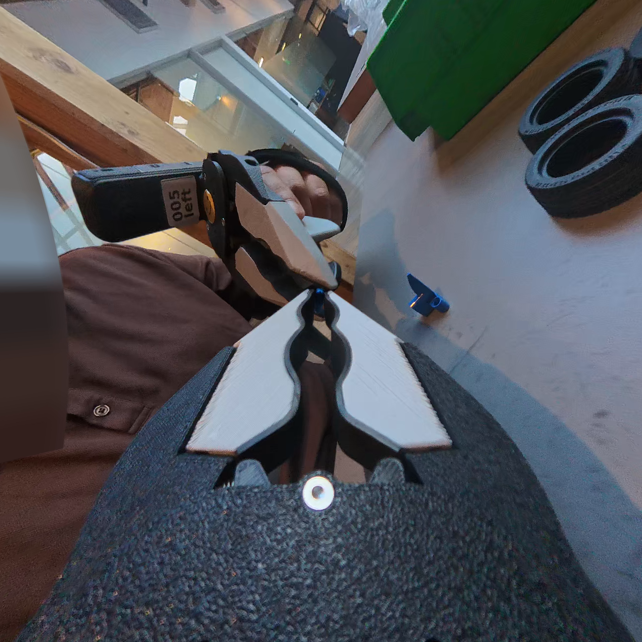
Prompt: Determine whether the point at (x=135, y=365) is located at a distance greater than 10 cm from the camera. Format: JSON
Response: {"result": true}

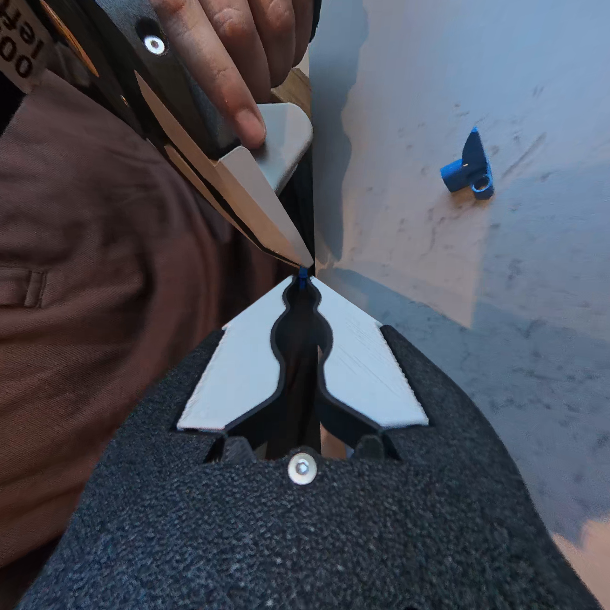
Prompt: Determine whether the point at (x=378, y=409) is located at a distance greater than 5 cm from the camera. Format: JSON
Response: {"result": true}

